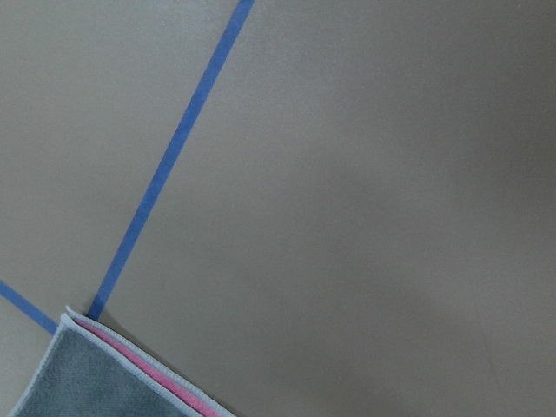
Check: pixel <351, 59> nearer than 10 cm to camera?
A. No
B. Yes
A.

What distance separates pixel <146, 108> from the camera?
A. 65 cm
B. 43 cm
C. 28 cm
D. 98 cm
C.

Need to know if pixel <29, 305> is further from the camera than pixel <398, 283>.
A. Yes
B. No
A.

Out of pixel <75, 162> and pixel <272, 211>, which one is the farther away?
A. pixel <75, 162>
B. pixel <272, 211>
A.

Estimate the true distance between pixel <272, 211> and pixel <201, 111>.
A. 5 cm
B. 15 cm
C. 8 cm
C.

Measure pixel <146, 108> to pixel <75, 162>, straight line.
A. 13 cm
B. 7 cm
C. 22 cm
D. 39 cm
B.

